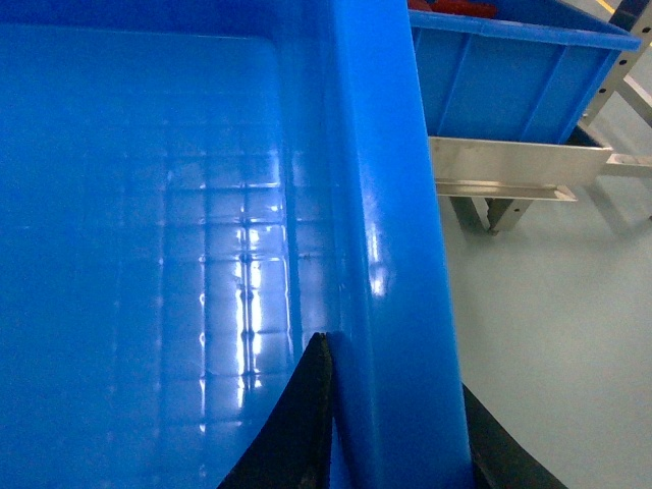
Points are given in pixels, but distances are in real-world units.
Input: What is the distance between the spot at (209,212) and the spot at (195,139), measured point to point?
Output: About 4.7 centimeters apart.
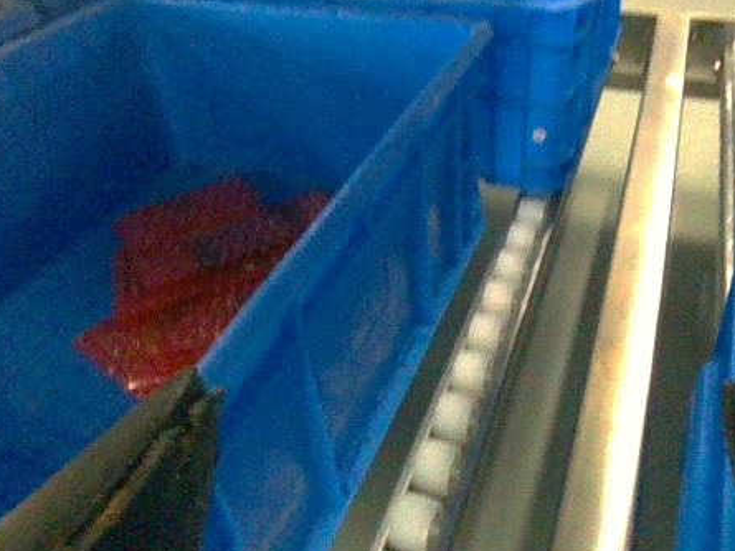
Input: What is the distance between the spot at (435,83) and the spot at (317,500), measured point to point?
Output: About 23.2 centimeters apart.
